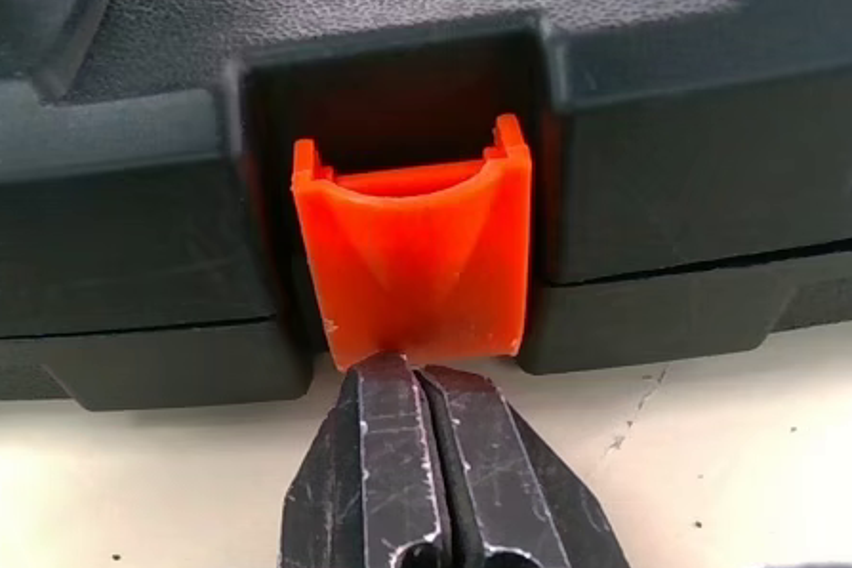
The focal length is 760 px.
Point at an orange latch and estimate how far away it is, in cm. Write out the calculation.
Position in the image: (414, 252)
Edges: (306, 259), (530, 232)
Size in pixels = sqrt((530 - 306)^2 + (259 - 232)^2) = 226 px
Actual size: about 2.7 cm
Distance = focal length * actual size / size in pixels = 760 * 2.7 / 226 = 9.1 cm
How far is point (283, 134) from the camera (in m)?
0.089
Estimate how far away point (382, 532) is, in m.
0.062
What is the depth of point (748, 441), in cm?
11.5
